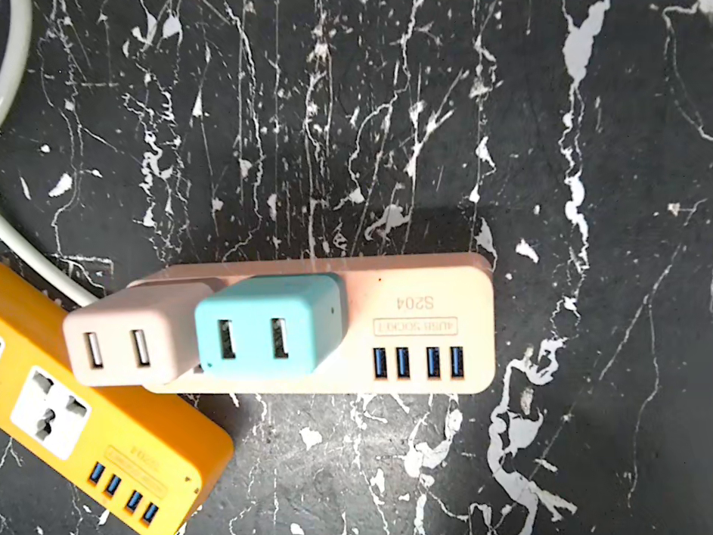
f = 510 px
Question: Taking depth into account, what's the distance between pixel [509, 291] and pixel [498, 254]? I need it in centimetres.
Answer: 1.6 centimetres

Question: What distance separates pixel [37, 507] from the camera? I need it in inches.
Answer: 11.8 inches

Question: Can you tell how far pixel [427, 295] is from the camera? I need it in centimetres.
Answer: 19.3 centimetres

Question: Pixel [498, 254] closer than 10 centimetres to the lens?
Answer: no

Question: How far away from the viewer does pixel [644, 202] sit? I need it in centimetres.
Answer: 20.1 centimetres

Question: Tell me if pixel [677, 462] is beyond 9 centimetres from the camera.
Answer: yes

